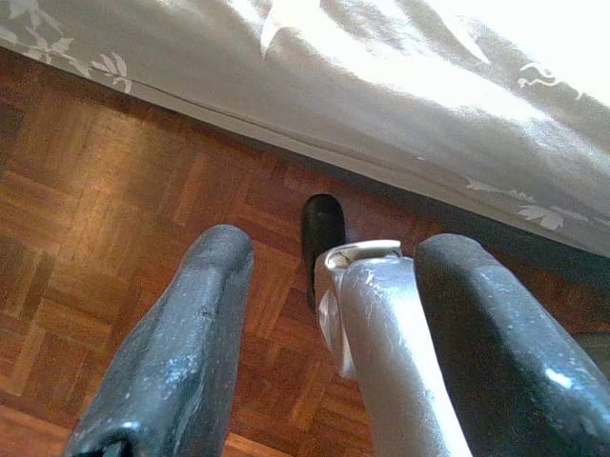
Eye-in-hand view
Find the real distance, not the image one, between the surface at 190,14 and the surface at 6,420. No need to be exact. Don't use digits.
eight hundred four millimetres
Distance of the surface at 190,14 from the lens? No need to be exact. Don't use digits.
two hundred forty-three millimetres
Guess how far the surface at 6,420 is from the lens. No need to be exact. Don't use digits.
six hundred eighty-five millimetres
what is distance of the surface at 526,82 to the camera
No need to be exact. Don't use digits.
two hundred twenty-five millimetres
